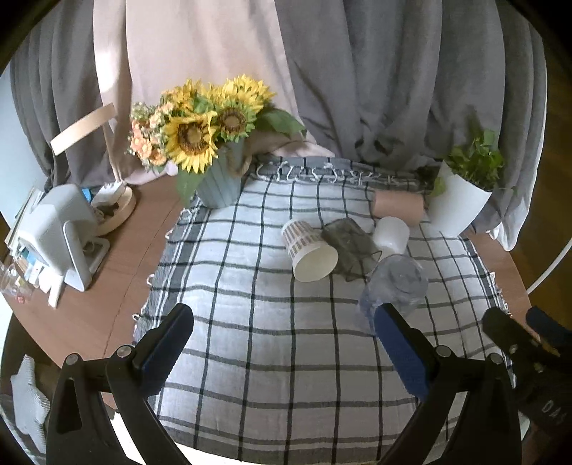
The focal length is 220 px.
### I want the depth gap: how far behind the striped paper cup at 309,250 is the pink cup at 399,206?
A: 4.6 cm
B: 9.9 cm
B

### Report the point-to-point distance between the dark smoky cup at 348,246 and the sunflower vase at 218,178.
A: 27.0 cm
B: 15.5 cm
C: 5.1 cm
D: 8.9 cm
A

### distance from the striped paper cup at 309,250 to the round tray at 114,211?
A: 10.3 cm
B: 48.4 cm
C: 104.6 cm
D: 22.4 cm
B

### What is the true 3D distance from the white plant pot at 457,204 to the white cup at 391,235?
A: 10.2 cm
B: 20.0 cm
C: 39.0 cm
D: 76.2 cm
B

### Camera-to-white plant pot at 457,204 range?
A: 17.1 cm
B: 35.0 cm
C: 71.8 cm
B

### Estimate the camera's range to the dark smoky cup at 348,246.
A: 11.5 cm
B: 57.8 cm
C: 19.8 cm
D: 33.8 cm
D

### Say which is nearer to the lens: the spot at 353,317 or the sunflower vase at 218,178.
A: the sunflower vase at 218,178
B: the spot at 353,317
B

